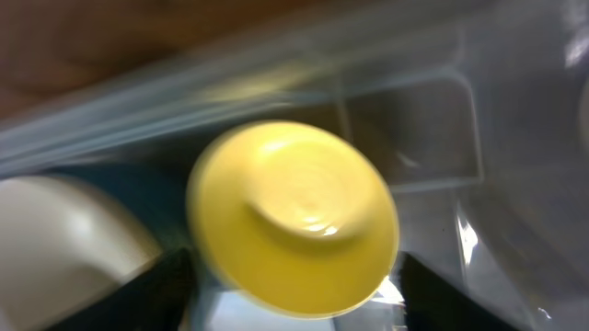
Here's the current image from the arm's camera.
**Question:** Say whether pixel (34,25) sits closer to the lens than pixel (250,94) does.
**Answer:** no

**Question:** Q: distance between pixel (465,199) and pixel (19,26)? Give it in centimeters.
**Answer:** 40.8 cm

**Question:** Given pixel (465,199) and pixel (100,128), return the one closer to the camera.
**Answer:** pixel (465,199)

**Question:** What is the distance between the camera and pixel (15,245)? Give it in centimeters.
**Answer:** 21.7 cm

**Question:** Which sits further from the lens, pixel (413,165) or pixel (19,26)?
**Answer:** pixel (19,26)

